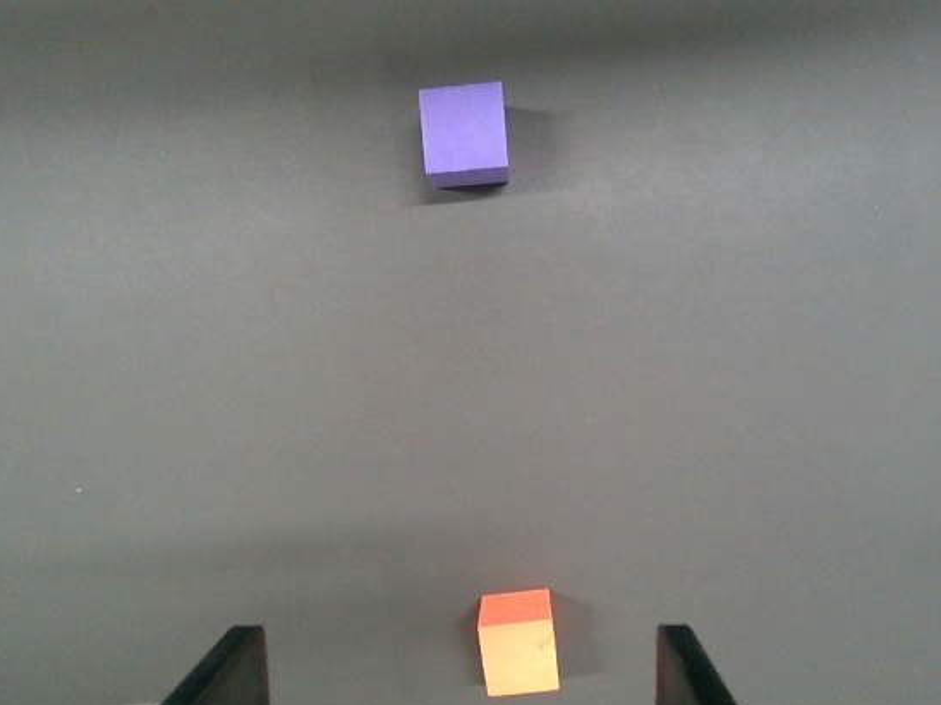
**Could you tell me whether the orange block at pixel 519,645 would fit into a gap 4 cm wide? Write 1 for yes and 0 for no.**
0

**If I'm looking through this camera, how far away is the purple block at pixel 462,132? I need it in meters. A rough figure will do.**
0.49 m.

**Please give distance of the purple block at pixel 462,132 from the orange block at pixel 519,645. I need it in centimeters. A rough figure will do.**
40 cm.

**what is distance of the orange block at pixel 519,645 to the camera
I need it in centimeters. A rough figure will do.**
55 cm.

